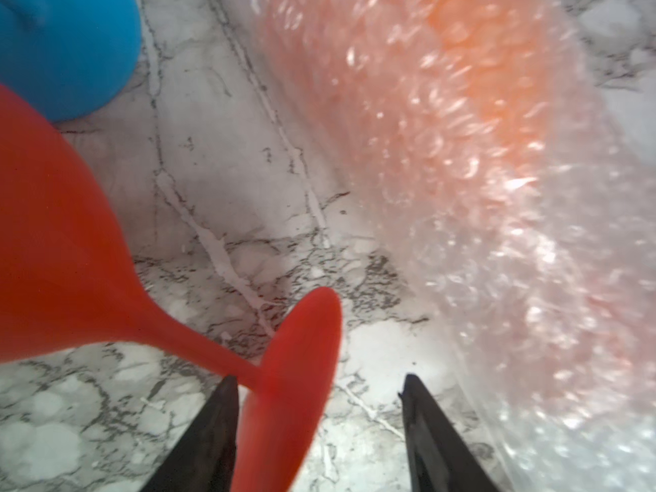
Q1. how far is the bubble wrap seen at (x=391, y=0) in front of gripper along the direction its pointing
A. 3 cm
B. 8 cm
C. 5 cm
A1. A.

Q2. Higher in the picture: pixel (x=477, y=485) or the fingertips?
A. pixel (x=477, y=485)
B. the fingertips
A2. B.

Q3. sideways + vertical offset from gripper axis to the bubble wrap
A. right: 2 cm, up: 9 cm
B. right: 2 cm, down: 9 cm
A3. A.

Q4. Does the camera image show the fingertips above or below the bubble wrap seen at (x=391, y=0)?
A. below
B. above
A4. A.

